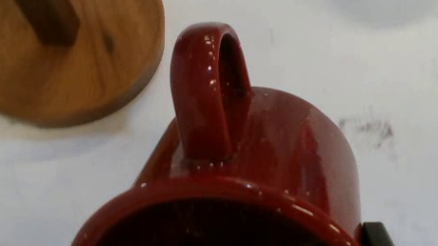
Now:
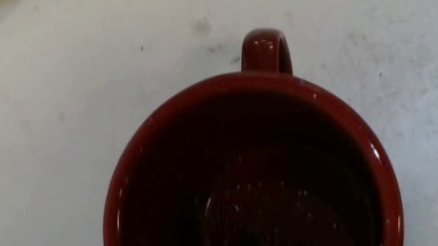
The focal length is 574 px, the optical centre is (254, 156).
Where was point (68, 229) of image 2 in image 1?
out of view
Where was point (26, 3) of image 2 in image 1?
[115, 140]
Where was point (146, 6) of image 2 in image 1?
hidden
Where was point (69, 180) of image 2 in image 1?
out of view
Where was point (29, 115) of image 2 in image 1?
hidden
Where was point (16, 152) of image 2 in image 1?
out of view
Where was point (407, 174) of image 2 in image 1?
out of view
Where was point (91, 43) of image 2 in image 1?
hidden
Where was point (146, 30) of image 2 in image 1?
hidden
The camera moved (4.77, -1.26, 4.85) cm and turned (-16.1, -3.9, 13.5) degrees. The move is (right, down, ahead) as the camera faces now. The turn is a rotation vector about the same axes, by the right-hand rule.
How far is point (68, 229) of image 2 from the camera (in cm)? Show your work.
Same point in image 1: out of view, so can't triangulate
Depth ≈ 29.4 cm
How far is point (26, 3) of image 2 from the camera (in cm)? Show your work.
Same point in image 1: (115, 140)
Lens distortion: small
With the camera's turn undone = (115, 140) rotated by (16.1, 3.9, -13.5) degrees = (132, 6)
Shift in x = 132 - 26 = 106 px
Pixels from centre = 132 - 254 = -122 px
Depth = (focal length * move right - pixels from centre * move ahead) / shift = (574 * 4.77 - (-122) * 4.85) / 106 = (2737.98 - (-591.7)) / 106 = 3329.68 / 106 = 31.4 cm
